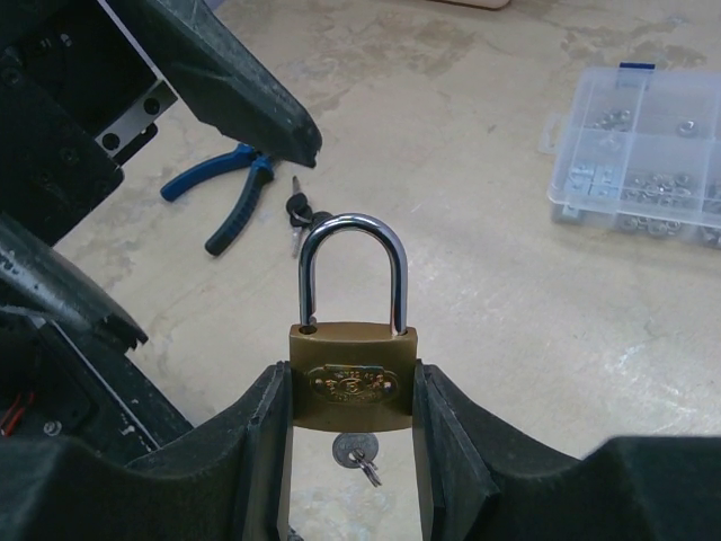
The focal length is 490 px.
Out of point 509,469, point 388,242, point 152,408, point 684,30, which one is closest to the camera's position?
point 509,469

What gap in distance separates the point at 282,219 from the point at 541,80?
0.28m

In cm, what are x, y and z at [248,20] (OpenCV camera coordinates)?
(-15.2, -33.7, 66.1)

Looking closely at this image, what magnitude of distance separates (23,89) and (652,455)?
0.18 m

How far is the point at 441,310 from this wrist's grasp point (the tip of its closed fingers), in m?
0.24

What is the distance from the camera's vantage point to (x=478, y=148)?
45.3 cm

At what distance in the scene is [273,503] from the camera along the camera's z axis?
0.312ft

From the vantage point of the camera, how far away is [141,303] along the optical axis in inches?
18.49

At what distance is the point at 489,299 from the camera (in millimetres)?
378

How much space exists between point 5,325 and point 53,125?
1.365ft

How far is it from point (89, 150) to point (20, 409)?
375mm

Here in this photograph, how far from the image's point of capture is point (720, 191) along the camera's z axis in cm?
32.9

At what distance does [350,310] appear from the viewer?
40.6 cm

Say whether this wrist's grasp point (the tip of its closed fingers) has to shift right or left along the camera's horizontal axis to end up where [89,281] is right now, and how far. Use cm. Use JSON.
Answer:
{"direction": "left", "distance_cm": 6.3}

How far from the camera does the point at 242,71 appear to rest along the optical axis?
0.410ft

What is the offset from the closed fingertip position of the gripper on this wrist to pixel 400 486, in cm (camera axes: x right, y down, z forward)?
(2.8, 11.9, 18.2)

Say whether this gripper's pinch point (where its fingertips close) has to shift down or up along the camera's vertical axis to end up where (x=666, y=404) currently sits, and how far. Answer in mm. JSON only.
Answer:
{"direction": "down", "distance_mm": 58}

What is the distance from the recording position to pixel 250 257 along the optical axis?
1.514 ft

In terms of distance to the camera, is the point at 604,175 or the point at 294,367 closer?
the point at 294,367

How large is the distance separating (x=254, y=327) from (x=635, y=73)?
0.38 metres

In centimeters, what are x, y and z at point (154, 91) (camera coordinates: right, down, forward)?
(-7.5, -6.5, 17.9)

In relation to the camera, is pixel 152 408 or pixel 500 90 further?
pixel 500 90

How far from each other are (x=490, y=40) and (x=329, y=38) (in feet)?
0.64

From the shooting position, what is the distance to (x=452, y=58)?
521 millimetres

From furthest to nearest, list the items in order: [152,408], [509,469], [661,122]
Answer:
[152,408]
[661,122]
[509,469]

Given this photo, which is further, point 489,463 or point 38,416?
point 38,416

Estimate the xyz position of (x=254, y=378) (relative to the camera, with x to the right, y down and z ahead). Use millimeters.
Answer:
(-87, 88, 400)
